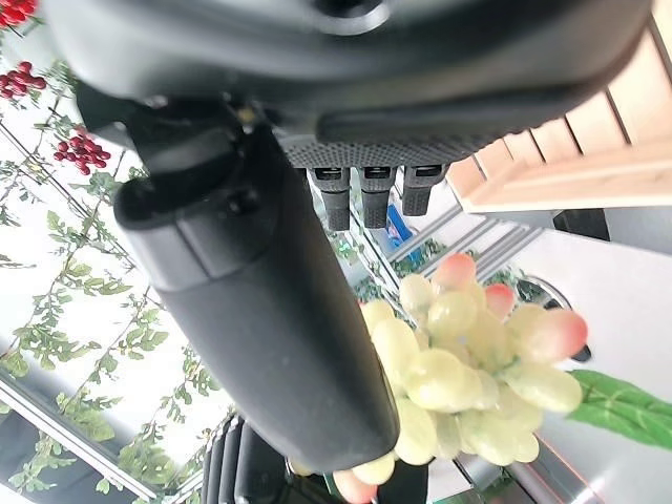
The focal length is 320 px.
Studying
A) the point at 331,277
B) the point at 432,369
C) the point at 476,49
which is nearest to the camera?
the point at 476,49

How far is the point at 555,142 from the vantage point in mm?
478

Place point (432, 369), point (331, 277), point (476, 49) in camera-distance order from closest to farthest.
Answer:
point (476, 49) < point (331, 277) < point (432, 369)

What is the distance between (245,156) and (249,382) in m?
0.050

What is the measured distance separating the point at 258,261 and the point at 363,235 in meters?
1.003

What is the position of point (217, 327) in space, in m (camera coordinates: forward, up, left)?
(0.065, -0.013, 0.024)

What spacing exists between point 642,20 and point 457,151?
37 millimetres

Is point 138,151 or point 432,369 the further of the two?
point 432,369

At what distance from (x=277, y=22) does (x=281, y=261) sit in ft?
0.127

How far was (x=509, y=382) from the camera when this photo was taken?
0.169 m

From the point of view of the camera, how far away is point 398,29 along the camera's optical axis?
4.5 cm

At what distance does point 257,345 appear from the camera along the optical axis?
0.224 ft

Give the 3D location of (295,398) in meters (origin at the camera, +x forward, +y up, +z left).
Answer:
(0.077, -0.033, 0.010)

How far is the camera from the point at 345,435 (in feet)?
0.287

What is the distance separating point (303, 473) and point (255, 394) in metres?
0.146

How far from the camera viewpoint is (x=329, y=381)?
7.9 centimetres

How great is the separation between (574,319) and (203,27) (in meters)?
0.204

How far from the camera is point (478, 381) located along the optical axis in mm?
163

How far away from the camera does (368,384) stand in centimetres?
8.8

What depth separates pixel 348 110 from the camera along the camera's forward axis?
5.8 cm

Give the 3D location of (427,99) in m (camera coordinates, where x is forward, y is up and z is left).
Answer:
(0.056, 0.029, -0.016)

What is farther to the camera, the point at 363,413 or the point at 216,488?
the point at 216,488
